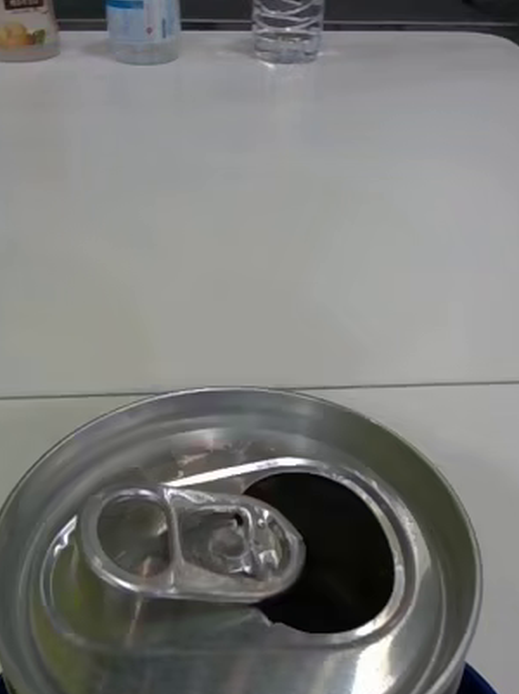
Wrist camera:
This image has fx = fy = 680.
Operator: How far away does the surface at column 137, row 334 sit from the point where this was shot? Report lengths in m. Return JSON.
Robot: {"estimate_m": 0.284}
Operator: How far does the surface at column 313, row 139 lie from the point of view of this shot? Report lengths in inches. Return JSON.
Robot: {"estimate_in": 18.8}
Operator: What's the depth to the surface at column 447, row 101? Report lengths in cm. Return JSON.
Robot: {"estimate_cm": 55.8}
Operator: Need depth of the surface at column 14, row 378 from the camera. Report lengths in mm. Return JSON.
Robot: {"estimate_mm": 258}
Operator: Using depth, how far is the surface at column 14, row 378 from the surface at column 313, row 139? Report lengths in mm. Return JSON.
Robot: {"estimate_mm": 297}
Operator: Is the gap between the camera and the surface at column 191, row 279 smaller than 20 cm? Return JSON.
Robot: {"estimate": false}
